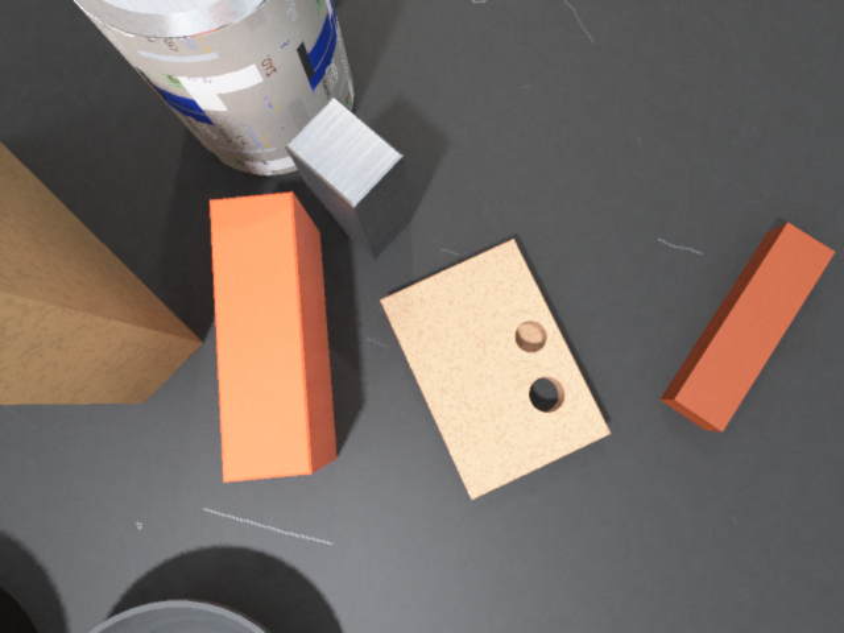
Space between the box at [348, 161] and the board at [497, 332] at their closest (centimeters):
2
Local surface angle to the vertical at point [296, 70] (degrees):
0
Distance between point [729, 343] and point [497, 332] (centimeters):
9
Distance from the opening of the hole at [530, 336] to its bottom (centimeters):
1
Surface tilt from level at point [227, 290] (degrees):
0
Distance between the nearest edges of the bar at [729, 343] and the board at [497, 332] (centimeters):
3
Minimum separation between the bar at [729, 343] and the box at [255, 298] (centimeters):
14
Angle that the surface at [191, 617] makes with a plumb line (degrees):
46
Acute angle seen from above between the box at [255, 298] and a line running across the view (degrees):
84
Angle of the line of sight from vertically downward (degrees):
8
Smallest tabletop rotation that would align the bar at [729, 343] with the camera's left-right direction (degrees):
55
